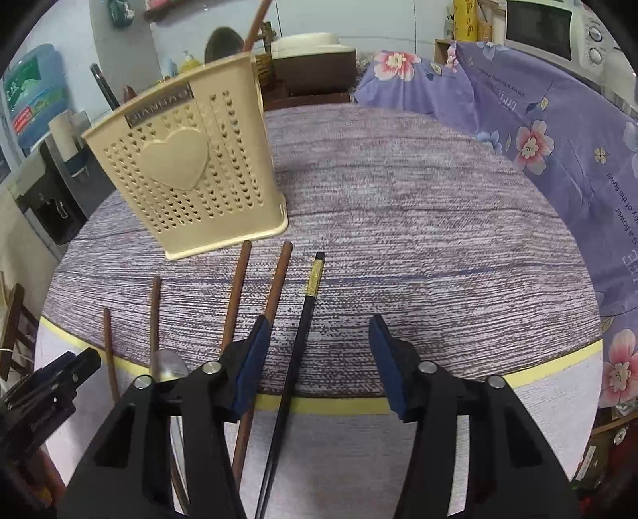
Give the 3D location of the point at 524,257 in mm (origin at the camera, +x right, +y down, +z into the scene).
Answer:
(188, -1, 166)

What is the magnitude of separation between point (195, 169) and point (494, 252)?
9.97 inches

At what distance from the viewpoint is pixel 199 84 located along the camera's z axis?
10.9cm

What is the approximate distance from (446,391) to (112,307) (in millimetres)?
292

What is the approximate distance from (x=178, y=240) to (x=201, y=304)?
0.071 meters

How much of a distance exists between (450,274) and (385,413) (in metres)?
0.114

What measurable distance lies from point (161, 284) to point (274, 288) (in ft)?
0.398

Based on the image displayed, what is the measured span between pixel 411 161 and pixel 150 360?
35.2cm

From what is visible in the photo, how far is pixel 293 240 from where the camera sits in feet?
0.708

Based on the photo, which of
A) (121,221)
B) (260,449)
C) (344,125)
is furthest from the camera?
(344,125)

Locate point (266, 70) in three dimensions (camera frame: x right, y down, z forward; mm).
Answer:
(-167, -596, 600)

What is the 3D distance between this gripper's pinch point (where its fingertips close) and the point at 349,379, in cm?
4.4

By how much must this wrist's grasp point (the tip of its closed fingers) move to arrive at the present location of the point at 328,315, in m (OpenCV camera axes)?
(0.005, 0.004, 0.039)

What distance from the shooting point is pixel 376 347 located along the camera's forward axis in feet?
0.337

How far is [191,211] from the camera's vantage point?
18.6 cm

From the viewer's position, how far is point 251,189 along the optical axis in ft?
0.601

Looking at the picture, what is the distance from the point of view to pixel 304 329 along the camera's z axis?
0.162 m

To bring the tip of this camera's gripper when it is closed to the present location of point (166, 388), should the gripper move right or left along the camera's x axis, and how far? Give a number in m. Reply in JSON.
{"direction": "left", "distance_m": 0.057}

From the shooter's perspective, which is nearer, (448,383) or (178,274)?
(448,383)

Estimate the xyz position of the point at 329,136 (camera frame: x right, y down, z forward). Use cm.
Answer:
(1.5, -18.7, 34.6)

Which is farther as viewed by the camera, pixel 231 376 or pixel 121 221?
pixel 121 221

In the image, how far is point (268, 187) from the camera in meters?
0.187

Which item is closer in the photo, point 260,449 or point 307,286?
point 260,449

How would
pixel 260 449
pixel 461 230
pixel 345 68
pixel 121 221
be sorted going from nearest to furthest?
pixel 260 449, pixel 461 230, pixel 121 221, pixel 345 68

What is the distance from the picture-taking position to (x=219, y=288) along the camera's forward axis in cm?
19.2

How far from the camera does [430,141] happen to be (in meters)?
0.312

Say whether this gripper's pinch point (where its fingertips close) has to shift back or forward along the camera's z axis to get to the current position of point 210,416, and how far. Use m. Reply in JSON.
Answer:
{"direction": "back", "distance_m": 0.076}
